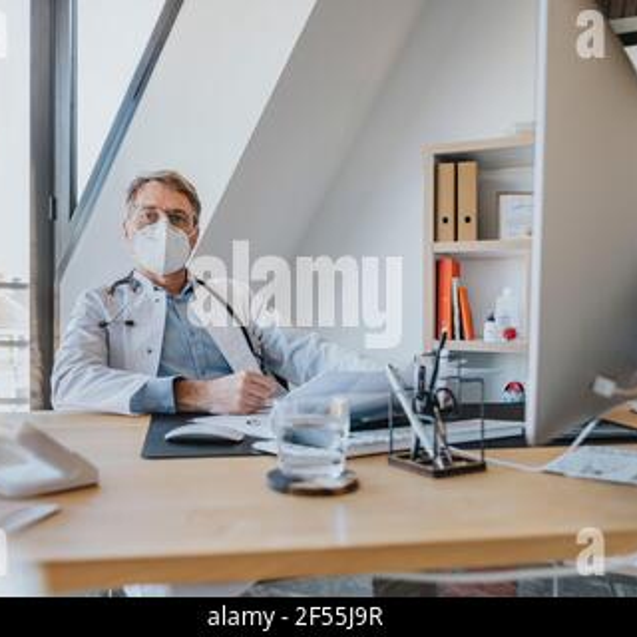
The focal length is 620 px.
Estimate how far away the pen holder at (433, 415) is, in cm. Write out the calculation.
Endpoints: (433, 368), (433, 476)
True size: about 14.9 cm
Apparent size = 476 - 368 = 108 px
Depth = focal length * true size / apparent size = 620 * 14.9 / 108 = 85.5 cm
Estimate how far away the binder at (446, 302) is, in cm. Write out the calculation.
Endpoints: (452, 257), (448, 338)
True size: about 32.2 cm
Apparent size = sqrt((452 - 448)^2 + (338 - 257)^2) = 81 px
Depth = focal length * true size / apparent size = 620 * 32.2 / 81 = 246.5 cm
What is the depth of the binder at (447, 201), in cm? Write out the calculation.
Endpoints: (446, 161), (445, 241)
True size: about 30.9 cm
Apparent size = sqrt((446 - 445)^2 + (241 - 161)^2) = 80 px
Depth = focal length * true size / apparent size = 620 * 30.9 / 80 = 239.5 cm
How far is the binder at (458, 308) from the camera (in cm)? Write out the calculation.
Endpoints: (458, 278), (458, 340)
True size: about 24.2 cm
Apparent size = 340 - 278 = 62 px
Depth = focal length * true size / apparent size = 620 * 24.2 / 62 = 242.0 cm
